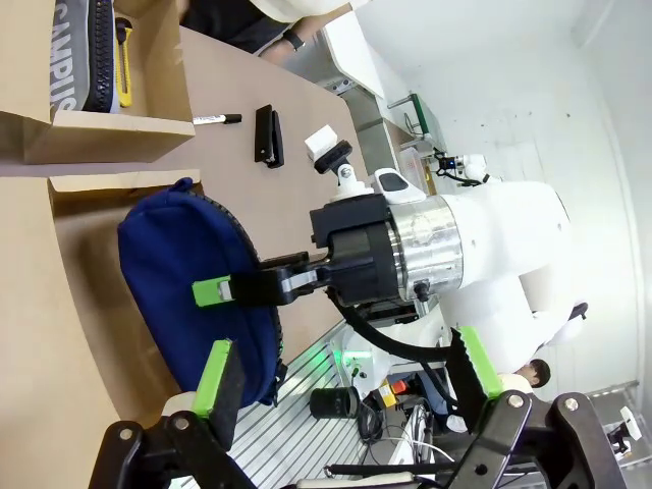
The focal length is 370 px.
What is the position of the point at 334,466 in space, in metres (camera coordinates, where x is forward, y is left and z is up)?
(0.678, -0.017, -0.448)

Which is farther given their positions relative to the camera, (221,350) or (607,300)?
(607,300)

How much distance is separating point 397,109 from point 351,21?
0.772 meters

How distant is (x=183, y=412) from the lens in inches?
3.70

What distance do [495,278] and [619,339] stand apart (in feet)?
12.620

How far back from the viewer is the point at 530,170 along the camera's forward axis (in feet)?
10.244

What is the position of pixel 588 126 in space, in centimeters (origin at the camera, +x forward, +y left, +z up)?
(277.8, -251.0, 118.1)

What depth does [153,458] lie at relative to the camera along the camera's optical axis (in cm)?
8.2

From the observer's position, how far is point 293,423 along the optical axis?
0.783 m

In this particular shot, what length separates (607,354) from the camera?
9.436ft

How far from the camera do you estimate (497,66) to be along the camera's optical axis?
312.4cm

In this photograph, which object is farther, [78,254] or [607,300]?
[607,300]

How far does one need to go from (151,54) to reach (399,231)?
1.358 feet

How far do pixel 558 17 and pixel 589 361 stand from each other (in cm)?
340.4

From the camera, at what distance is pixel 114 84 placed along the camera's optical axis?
29.4 cm

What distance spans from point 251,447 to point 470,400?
675mm

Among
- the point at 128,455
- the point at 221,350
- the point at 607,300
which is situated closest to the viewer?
the point at 128,455

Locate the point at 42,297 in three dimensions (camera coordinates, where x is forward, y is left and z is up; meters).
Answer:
(0.209, 0.205, -0.035)

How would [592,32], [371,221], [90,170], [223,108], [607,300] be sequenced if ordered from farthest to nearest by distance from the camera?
1. [607,300]
2. [592,32]
3. [223,108]
4. [90,170]
5. [371,221]

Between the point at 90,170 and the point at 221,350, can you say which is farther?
the point at 90,170

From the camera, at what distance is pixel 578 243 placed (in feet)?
9.705

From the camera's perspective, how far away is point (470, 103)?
130.51 inches

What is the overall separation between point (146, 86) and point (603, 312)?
3933 millimetres
